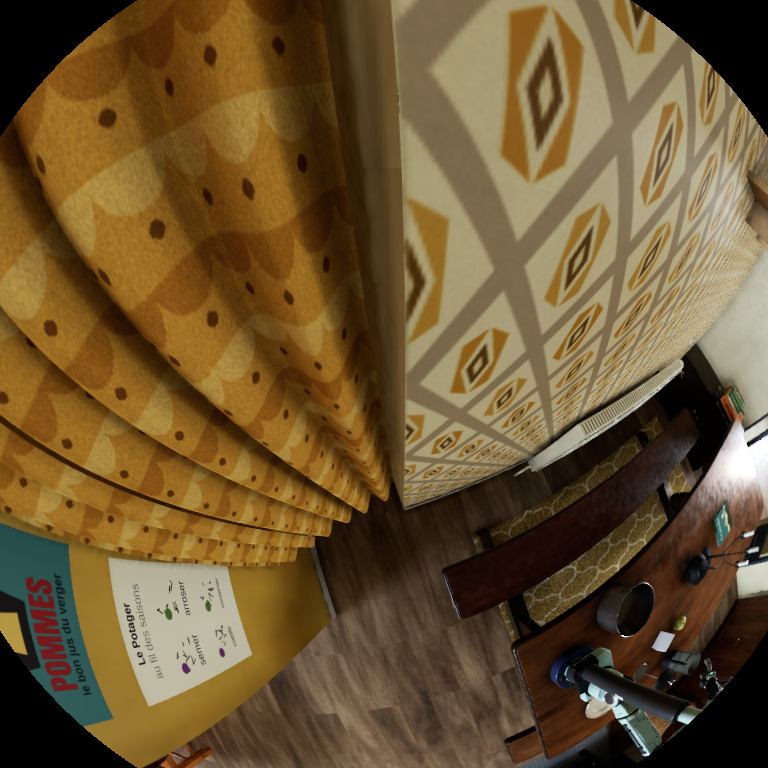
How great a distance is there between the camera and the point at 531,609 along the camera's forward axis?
1.067 m

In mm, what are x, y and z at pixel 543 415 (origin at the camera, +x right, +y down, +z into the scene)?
(429, 85, 653)

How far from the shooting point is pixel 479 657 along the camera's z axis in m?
0.949

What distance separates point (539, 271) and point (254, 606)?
104.7 cm

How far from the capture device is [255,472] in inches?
13.46

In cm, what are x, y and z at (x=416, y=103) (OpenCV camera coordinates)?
(1.5, -12.8, 7.8)

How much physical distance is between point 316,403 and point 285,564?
3.386ft

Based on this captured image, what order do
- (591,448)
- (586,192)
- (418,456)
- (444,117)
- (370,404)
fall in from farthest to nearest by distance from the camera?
1. (591,448)
2. (418,456)
3. (370,404)
4. (586,192)
5. (444,117)

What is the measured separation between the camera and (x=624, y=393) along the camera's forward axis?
1.138m

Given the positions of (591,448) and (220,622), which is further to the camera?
(591,448)

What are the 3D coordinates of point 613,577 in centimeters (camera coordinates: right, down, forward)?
(83.7, 70.6, 57.0)

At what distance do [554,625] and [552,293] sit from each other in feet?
3.301

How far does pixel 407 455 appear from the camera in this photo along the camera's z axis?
515 millimetres

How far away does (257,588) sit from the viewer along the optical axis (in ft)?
2.207

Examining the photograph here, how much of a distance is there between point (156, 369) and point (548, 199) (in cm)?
32.4

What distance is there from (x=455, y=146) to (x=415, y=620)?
1.777m

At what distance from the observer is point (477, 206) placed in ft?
0.442

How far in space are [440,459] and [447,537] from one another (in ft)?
3.422

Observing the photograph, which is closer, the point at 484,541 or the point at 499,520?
the point at 484,541

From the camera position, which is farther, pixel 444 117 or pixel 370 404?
pixel 370 404

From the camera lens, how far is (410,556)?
1.340 metres

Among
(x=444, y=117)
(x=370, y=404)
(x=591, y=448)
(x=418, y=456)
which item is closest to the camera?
(x=444, y=117)

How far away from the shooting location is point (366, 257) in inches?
11.21
